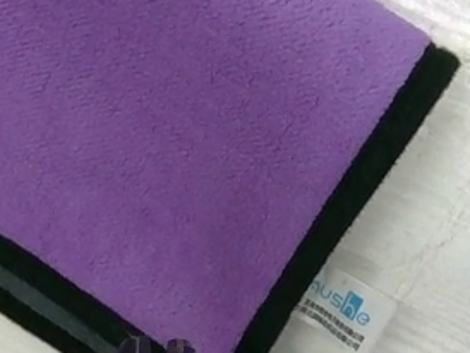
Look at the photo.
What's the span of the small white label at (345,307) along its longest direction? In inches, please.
1.1 inches
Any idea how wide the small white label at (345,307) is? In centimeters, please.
1.9 centimeters
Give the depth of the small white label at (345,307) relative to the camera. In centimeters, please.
21.7 centimeters
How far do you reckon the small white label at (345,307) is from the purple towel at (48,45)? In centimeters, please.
12.8 centimeters
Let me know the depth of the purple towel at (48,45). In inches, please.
8.6 inches
